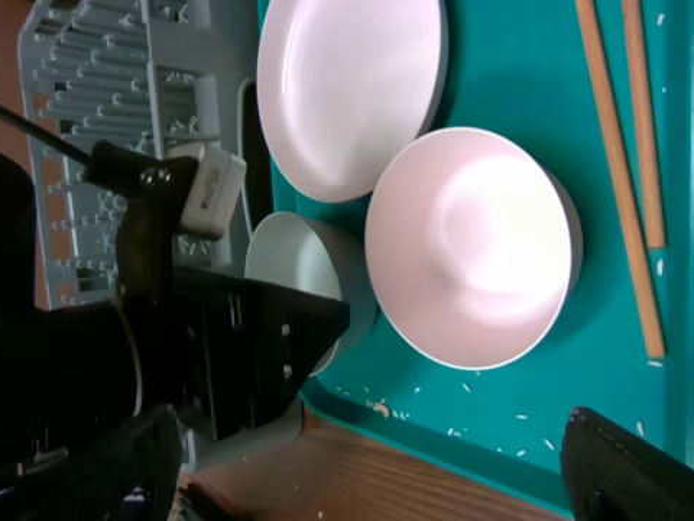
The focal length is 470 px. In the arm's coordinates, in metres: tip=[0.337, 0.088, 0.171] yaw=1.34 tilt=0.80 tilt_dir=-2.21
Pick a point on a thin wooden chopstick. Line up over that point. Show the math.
Thin wooden chopstick: pixel (628, 216)
Where the gripper would land: (626, 295)
Offset right in the image ≈ -0.001 m
Offset up in the image ≈ 0.037 m
Image right, in the arm's axes = (cos(yaw), sin(yaw)) = (cos(1.34), sin(1.34)) = (0.229, 0.973)
Image up, in the arm's axes = (-sin(yaw), cos(yaw)) = (-0.973, 0.229)
Move = offset right × image right + offset up × image up = -0.001 × (0.229, 0.973) + 0.037 × (-0.973, 0.229) = (-0.036, 0.007) m
Target = tip + move = (0.337, 0.088) + (-0.036, 0.007) = (0.301, 0.095) m
Length of the move = √((-0.036)² + 0.007²) = 0.037 m
Lined up before moving (within 0.02 m)? 0.037 ≥ 0.02, so no
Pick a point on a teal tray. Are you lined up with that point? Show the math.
Teal tray: pixel (519, 81)
Where the gripper would land: (626, 295)
Offset right in the image ≈ -0.060 m
Offset up in the image ≈ 0.105 m
Image right, in the arm's axes = (cos(yaw), sin(yaw)) = (cos(1.34), sin(1.34)) = (0.229, 0.973)
Image up, in the arm's axes = (-sin(yaw), cos(yaw)) = (-0.973, 0.229)
Move = offset right × image right + offset up × image up = -0.060 × (0.229, 0.973) + 0.105 × (-0.973, 0.229) = (-0.116, -0.034) m
Target = tip + move = (0.337, 0.088) + (-0.116, -0.034) = (0.221, 0.054) m
Length of the move = √((-0.116)² + (-0.034)²) = 0.121 m
Lined up (within 0.02 m)? 0.121 ≥ 0.02, so no
